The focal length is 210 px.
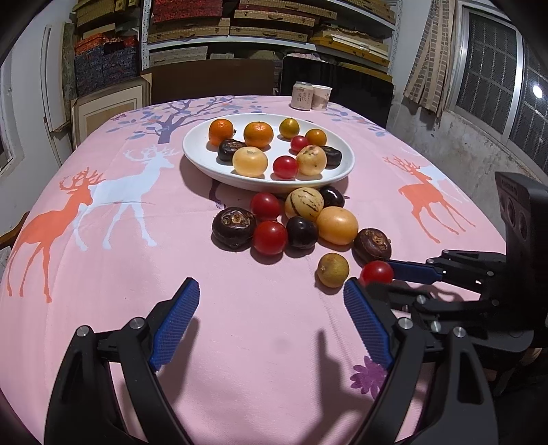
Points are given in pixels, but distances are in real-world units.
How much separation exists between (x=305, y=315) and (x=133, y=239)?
0.569 feet

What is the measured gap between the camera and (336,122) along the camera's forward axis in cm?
53.2

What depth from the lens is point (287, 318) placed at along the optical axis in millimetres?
146

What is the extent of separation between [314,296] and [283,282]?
0.094 feet

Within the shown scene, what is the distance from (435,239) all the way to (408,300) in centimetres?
17.3

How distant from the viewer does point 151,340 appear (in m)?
0.063

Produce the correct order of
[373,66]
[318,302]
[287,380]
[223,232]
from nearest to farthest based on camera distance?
[287,380] < [318,302] < [223,232] < [373,66]

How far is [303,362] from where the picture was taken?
121mm

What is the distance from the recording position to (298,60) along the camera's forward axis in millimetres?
1061

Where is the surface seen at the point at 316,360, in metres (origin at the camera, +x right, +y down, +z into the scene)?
(0.032, 0.094, 0.122)

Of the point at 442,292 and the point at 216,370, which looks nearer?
the point at 216,370

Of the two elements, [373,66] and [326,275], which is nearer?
[326,275]

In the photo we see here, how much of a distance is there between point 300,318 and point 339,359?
44mm

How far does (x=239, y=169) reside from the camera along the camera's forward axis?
24.1 centimetres

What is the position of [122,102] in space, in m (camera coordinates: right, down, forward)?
(-0.962, -0.796, 0.931)

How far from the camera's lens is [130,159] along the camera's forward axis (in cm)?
28.2

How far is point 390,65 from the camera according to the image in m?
1.236

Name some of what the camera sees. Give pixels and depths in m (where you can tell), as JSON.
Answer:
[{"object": "can", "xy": [302, 96], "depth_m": 0.554}, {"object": "white plate", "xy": [205, 160]}, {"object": "paper cup", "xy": [321, 97], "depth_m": 0.575}, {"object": "deer-print cloth", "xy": [102, 205], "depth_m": 0.202}]
